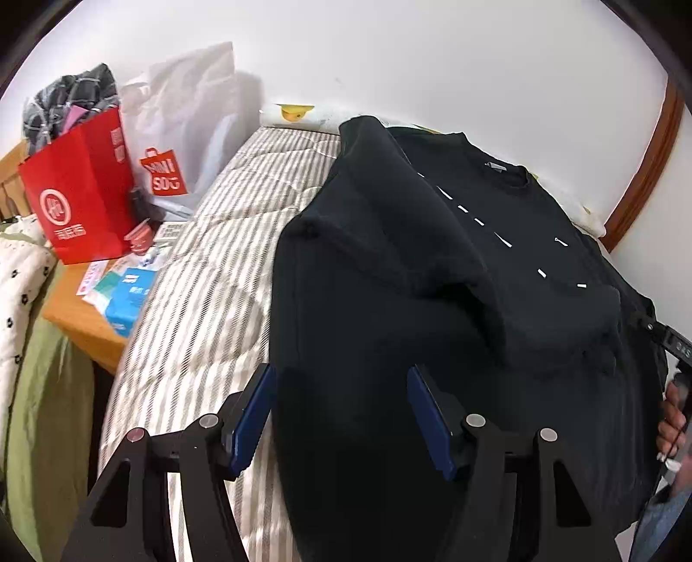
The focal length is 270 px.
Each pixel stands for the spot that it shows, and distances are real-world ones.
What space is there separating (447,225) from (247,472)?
19.5 centimetres

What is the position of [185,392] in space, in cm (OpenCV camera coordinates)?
(-9.3, 5.5, 13.3)

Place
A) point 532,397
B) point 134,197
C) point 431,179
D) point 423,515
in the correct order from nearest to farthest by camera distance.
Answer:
point 423,515
point 532,397
point 431,179
point 134,197

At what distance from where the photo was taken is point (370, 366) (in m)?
0.156

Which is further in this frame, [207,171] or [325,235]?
[207,171]

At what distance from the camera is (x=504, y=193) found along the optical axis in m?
0.372

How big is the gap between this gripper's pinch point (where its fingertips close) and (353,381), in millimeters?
23

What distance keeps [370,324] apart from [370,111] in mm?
418

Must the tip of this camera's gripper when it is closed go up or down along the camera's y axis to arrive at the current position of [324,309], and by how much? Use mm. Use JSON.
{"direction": "up", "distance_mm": 29}

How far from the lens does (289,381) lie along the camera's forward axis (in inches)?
5.62

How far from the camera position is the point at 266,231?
0.733ft

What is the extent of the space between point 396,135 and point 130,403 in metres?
0.451

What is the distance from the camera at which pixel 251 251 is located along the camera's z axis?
0.678ft

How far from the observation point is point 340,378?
14.9cm

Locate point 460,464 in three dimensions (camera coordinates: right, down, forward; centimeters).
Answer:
(3.4, 4.8, 6.2)

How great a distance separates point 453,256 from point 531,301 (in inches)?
5.39

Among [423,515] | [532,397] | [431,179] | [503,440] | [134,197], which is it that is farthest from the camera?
[134,197]

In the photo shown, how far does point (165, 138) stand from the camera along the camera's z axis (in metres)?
0.285

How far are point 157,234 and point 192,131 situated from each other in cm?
19.9

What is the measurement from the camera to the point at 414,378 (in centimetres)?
11.0

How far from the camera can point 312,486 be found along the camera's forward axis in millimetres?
111

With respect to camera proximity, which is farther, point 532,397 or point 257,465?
point 532,397

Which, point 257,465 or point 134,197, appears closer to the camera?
point 257,465

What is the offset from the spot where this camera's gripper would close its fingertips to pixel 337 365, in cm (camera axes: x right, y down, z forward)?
(-0.2, 0.4, 2.3)

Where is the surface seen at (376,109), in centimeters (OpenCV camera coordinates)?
(6.1, -34.3, 38.8)

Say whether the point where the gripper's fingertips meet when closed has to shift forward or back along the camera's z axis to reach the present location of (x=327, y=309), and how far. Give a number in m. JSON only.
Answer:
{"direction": "forward", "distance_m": 0.043}

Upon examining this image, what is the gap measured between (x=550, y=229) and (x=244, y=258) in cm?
47.2
